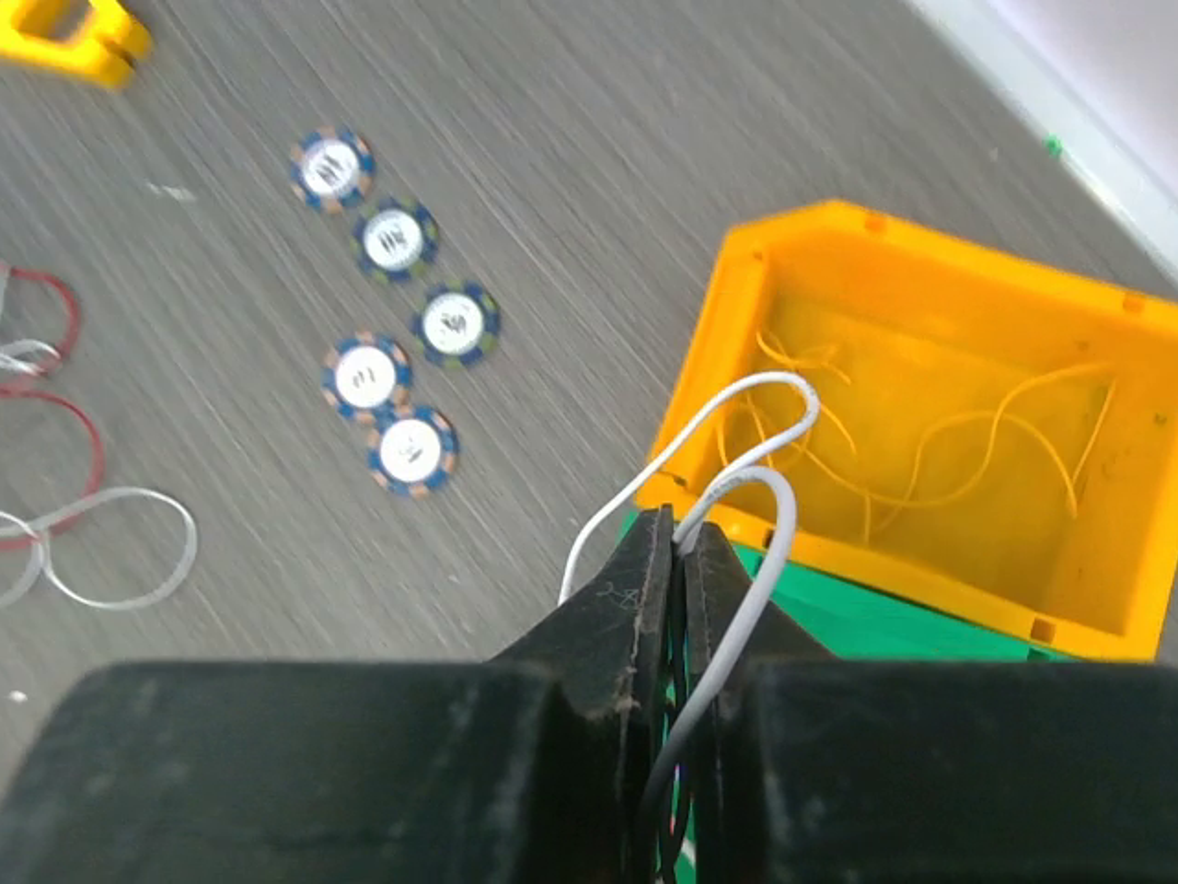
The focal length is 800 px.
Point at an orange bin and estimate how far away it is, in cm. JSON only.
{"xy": [976, 258], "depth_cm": 26.7}
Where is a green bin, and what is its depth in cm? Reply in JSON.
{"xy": [829, 608], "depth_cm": 25.5}
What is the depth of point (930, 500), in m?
0.331
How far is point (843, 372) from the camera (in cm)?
34.1
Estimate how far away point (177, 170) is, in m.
0.381
